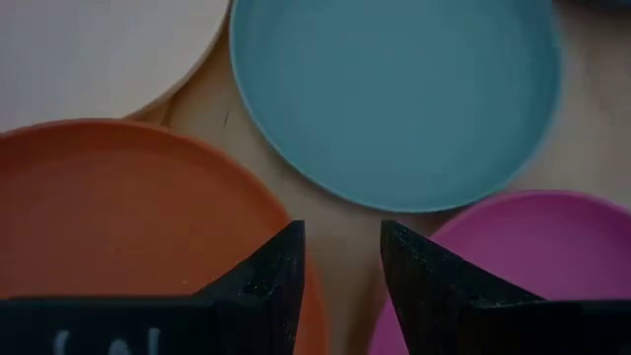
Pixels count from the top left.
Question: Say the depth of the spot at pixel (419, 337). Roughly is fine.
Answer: 8 cm.

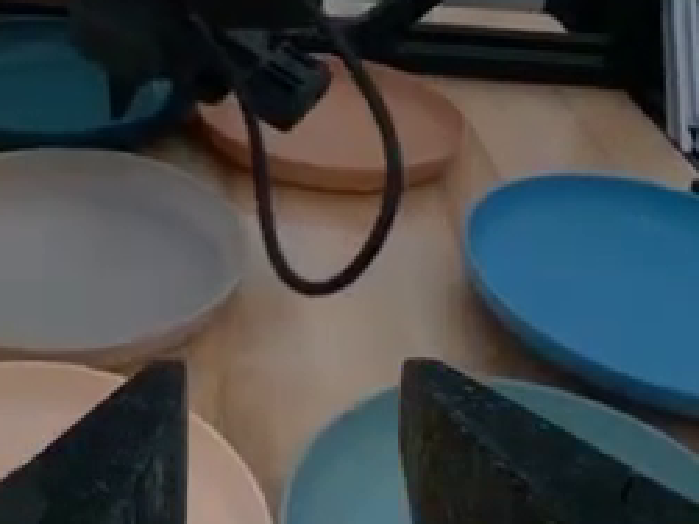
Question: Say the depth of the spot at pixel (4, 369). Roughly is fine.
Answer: 35 cm.

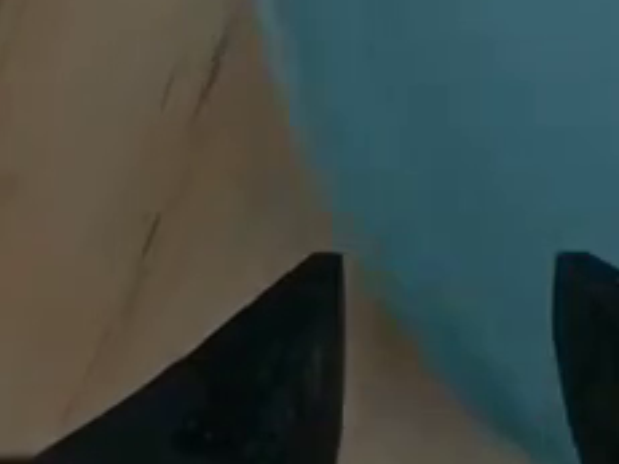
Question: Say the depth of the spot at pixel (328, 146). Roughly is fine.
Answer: 11 cm.

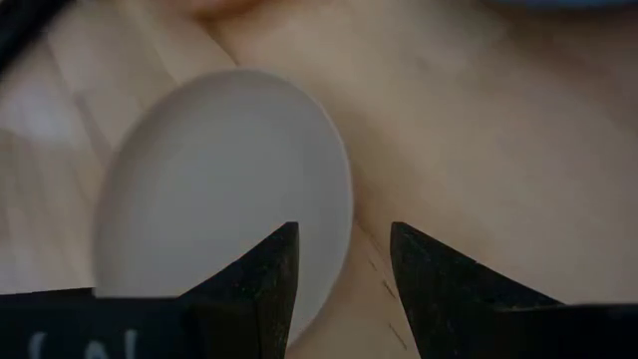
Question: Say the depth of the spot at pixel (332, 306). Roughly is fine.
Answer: 16 cm.

